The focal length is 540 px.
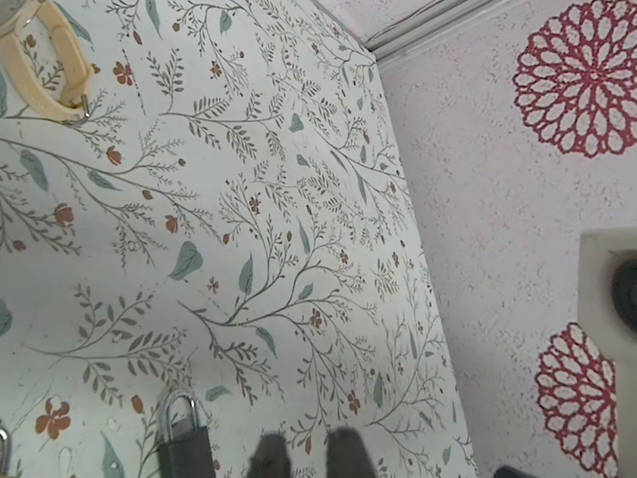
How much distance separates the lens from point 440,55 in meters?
0.82

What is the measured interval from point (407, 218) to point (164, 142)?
423 millimetres

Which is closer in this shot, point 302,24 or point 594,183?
point 302,24

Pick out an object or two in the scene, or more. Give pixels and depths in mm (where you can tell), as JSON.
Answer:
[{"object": "cream watch strap", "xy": [39, 60]}, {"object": "dark grey padlock", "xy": [186, 458], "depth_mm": 312}]

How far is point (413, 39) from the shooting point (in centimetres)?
82.9

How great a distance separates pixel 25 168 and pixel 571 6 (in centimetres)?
72.4

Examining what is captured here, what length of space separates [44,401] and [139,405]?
55mm

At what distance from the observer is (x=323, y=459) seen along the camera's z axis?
17.04 inches

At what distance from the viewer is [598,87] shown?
2.283ft

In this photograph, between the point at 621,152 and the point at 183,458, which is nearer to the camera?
the point at 183,458

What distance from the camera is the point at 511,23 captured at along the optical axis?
0.77 m

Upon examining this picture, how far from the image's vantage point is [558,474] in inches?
27.37

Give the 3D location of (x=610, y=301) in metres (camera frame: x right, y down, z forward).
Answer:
(0.078, 0.015, 0.149)

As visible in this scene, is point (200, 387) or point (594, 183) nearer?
point (200, 387)

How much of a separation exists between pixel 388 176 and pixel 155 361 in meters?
0.46

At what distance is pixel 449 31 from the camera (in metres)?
0.81

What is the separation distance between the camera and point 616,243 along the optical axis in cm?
14.3

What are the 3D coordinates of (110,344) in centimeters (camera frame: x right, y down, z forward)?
(-11.2, 5.0, 30.0)
